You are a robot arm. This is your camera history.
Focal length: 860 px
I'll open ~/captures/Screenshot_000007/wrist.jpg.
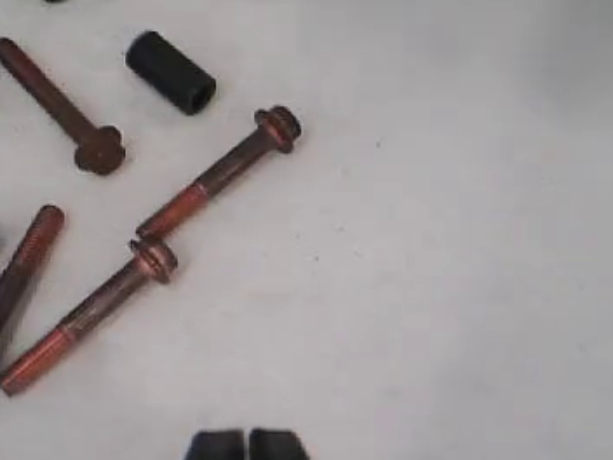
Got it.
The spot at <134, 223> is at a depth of thirty-three centimetres.
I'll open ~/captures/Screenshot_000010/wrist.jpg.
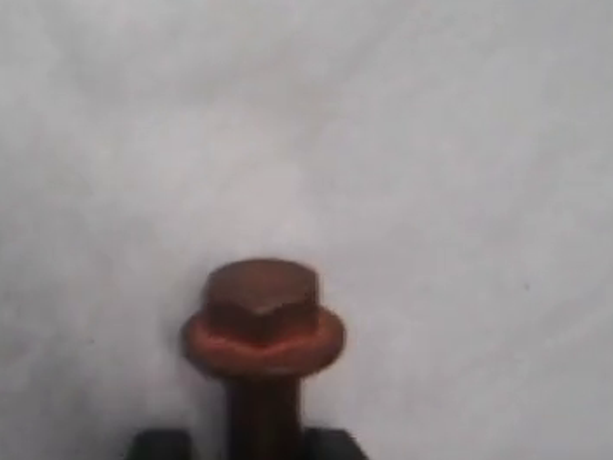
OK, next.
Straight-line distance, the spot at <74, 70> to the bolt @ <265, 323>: four centimetres.
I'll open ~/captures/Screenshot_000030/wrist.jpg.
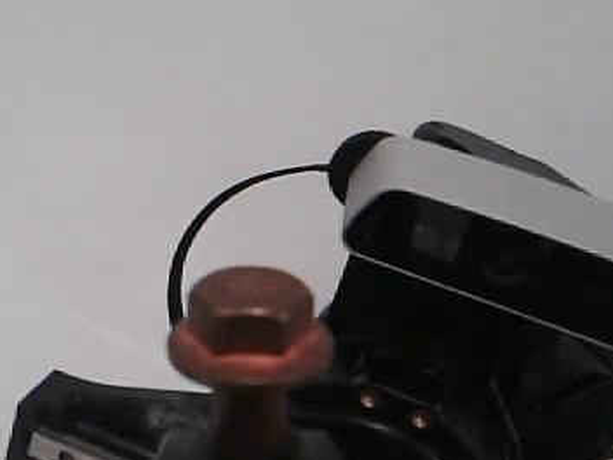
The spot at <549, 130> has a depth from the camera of sixty-eight centimetres.
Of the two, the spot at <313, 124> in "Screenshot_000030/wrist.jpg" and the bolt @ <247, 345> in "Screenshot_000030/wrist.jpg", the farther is the spot at <313, 124> in "Screenshot_000030/wrist.jpg".
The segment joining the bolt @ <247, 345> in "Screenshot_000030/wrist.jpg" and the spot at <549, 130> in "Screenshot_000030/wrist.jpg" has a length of sixty-two centimetres.
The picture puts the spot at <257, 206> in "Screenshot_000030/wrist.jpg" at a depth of seventy-two centimetres.
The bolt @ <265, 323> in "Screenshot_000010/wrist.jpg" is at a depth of ten centimetres.
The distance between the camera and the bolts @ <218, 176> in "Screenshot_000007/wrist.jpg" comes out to thirty-three centimetres.
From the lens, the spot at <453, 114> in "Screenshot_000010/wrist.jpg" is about twelve centimetres away.
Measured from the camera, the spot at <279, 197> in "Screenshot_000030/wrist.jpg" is seventy-one centimetres away.
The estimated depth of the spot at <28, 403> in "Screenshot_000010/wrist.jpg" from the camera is eleven centimetres.
